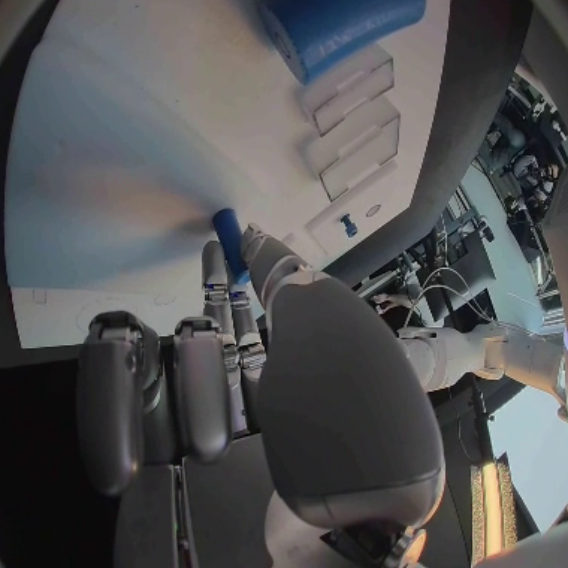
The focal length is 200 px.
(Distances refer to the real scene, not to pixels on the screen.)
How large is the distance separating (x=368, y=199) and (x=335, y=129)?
0.400 feet

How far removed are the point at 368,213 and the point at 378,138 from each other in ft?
0.426

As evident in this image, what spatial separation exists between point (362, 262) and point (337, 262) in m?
0.137

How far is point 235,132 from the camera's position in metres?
0.098

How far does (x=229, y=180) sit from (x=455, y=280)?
64.51 inches

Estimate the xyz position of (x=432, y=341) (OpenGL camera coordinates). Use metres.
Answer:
(0.303, -0.086, -0.337)

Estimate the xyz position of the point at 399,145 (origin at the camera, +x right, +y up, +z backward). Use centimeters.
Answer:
(11.0, 11.0, -16.2)

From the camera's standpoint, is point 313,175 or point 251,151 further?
point 313,175

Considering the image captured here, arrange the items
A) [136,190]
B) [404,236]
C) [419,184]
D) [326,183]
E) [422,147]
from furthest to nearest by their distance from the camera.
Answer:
[404,236]
[419,184]
[422,147]
[326,183]
[136,190]

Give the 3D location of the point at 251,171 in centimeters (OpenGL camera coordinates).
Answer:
(-2.1, 6.0, -12.6)

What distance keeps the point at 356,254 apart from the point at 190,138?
0.367 meters

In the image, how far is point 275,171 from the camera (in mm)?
135

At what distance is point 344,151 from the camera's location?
0.124 m

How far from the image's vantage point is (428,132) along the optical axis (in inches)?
6.29

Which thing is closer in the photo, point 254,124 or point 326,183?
point 254,124

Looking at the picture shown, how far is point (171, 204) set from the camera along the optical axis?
11.2 cm

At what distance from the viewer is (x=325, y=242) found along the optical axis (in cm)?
25.9

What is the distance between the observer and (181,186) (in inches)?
4.21

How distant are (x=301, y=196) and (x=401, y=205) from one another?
0.701 ft

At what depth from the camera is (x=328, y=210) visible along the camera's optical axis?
20.5 cm

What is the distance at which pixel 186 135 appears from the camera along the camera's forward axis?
0.085 meters

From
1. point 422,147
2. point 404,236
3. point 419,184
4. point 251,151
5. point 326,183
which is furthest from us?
point 404,236

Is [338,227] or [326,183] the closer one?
[326,183]
